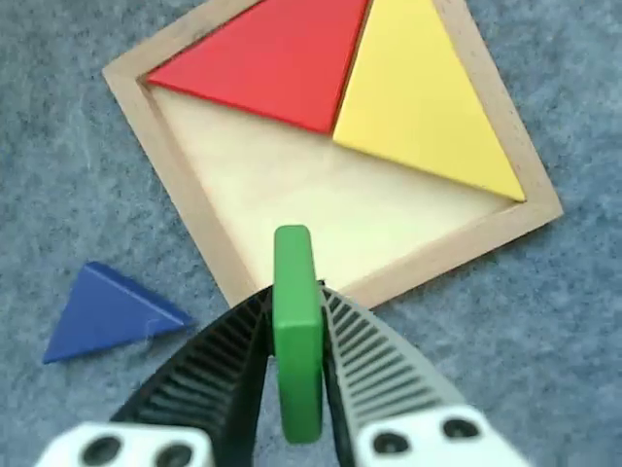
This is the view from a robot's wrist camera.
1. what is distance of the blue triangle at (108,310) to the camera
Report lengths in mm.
Estimated at 172 mm.
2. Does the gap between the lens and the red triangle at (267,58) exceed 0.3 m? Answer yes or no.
No
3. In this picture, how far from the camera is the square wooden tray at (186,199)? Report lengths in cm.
It's 16.4 cm away.
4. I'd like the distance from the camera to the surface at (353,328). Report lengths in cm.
Around 10.5 cm.
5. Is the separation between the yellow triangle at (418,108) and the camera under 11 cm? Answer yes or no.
No
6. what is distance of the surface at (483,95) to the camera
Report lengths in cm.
About 14.6 cm from the camera.
